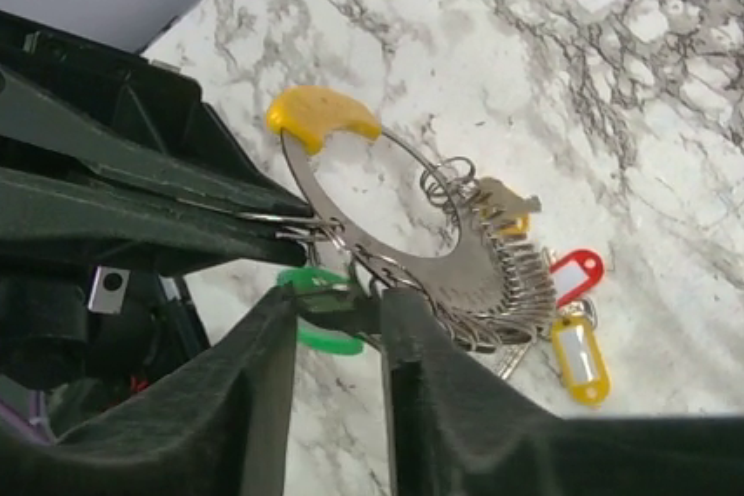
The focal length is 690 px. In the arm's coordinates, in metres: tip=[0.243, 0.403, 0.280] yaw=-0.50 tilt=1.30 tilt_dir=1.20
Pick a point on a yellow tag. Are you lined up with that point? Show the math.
Yellow tag: pixel (582, 366)
Going straight down, the gripper lands at: (360, 308)
Error right in the image ≈ 0.015 m
Error up in the image ≈ 0.022 m (as if seen from straight overhead; perspective puts the point's pixel below the landing spot)
Image right, in the arm's axes = (cos(yaw), sin(yaw)) = (cos(-0.50), sin(-0.50)) = (0.878, -0.479)
Image up, in the arm's axes = (-sin(yaw), cos(yaw)) = (0.479, 0.878)
Move = error right · image right + error up · image up = 0.015 · (0.878, -0.479) + 0.022 · (0.479, 0.878) = (0.024, 0.012) m
Target = tip + move = (0.243, 0.403) + (0.024, 0.012) = (0.267, 0.415) m
Distance to move = √(0.024² + 0.012²) = 0.027 m
Lined up (within 0.02 m)? 0.027 ≥ 0.02, so no
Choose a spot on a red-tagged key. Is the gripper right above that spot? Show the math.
Red-tagged key: pixel (579, 270)
Going straight down, the gripper lands at: (360, 308)
Error right in the image ≈ 0.021 m
Error up in the image ≈ 0.075 m
Image right, in the arm's axes = (cos(yaw), sin(yaw)) = (cos(-0.50), sin(-0.50)) = (0.878, -0.479)
Image up, in the arm's axes = (-sin(yaw), cos(yaw)) = (0.479, 0.878)
Move = error right · image right + error up · image up = 0.021 · (0.878, -0.479) + 0.075 · (0.479, 0.878) = (0.054, 0.056) m
Target = tip + move = (0.243, 0.403) + (0.054, 0.056) = (0.297, 0.459) m
Distance to move = √(0.054² + 0.056²) = 0.078 m
Lined up (within 0.02 m)? 0.078 ≥ 0.02, so no
